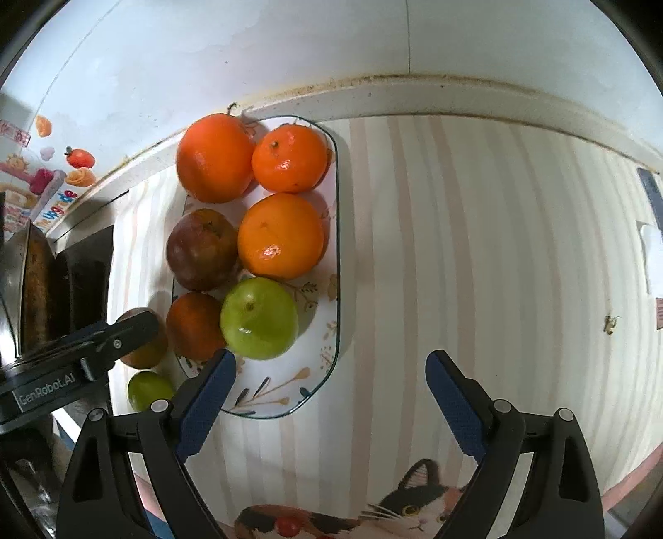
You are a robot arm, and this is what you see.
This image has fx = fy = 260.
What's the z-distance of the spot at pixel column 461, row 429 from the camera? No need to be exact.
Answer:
7 centimeters.
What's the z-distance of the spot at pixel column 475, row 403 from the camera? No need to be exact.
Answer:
7 centimeters.
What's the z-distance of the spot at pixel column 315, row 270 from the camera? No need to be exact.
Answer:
20 centimeters.
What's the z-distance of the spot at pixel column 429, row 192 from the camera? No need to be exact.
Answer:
20 centimeters.
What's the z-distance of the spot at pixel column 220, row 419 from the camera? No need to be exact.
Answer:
21 centimeters.
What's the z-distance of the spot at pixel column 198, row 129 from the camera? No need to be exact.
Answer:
17 centimeters.
